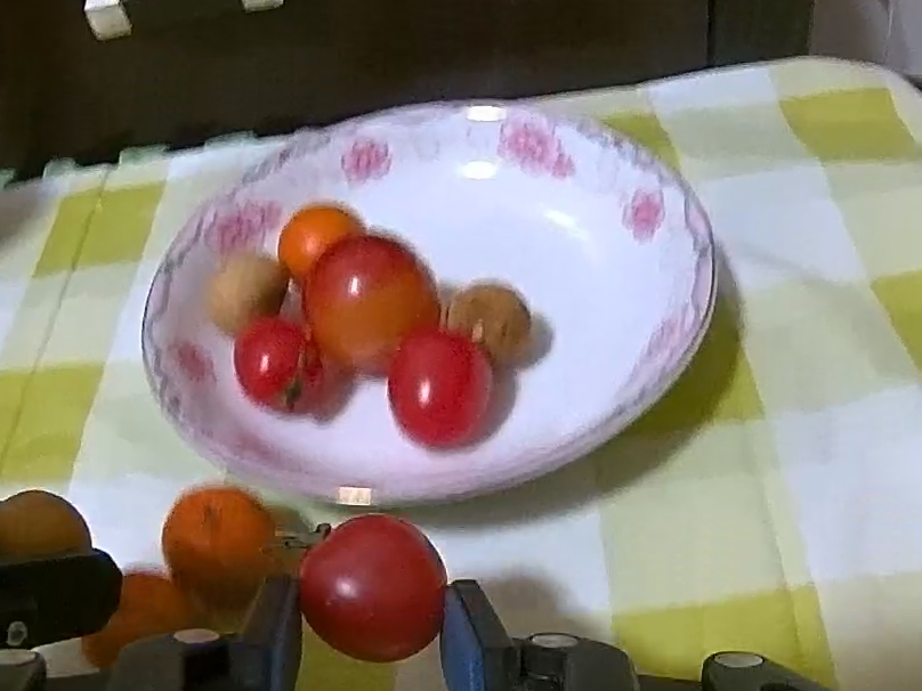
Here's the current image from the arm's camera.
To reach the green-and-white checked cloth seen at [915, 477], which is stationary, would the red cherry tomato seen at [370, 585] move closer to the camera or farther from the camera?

farther

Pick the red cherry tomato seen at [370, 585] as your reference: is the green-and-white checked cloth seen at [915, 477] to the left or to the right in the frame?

right

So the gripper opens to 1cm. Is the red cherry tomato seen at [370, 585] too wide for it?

yes

